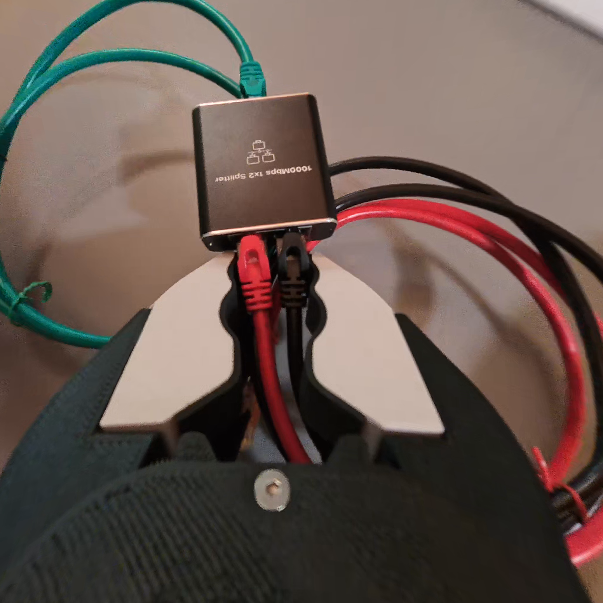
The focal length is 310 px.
Compare the depth of the table seen at (406, 70) and the black switch seen at (261, 167). Which is farther? Use a full sentence.
Comparing how far the table seen at (406, 70) and the black switch seen at (261, 167) are from the camera, the farther is the table.
Compare the depth of the point at (292, 197) and the point at (419, 233). Which is farther? Use a full sentence.
Comparing how far the point at (292, 197) and the point at (419, 233) are from the camera, the farther is the point at (419, 233).
Compare the depth of the red plug seen at (256, 274) and the point at (367, 20). Which is farther? Use a full sentence.
Comparing how far the red plug seen at (256, 274) and the point at (367, 20) are from the camera, the farther is the point at (367, 20).
